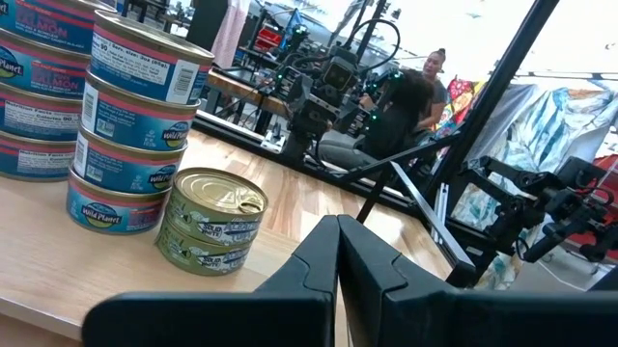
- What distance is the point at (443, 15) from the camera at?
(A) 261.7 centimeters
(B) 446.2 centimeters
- (B) 446.2 centimeters
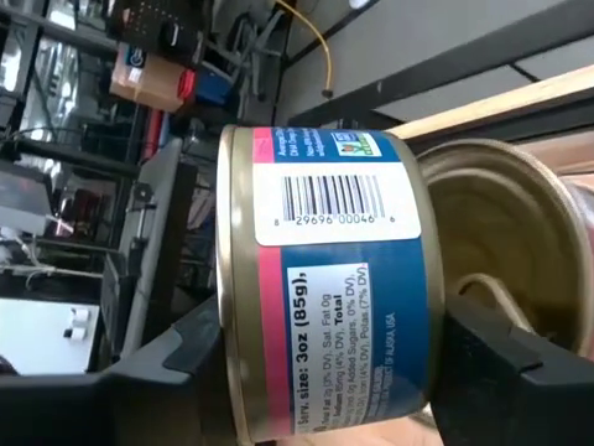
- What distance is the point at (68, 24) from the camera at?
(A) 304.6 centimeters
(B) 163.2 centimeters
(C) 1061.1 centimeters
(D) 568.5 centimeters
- (A) 304.6 centimeters
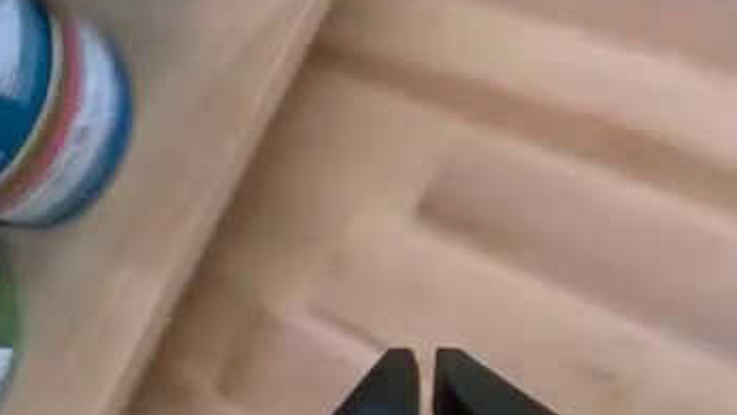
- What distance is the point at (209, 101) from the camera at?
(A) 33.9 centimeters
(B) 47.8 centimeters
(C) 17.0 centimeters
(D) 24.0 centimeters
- (D) 24.0 centimeters
